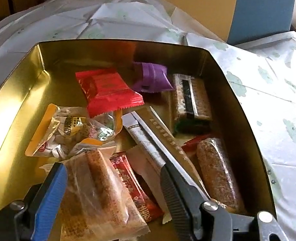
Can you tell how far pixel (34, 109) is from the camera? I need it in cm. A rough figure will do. approx. 23 cm
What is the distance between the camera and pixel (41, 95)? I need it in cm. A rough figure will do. approx. 25 cm
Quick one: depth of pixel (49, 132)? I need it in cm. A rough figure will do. approx. 19 cm
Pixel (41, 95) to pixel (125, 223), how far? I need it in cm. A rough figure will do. approx. 21 cm
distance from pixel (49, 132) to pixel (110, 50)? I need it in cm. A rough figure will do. approx. 16 cm
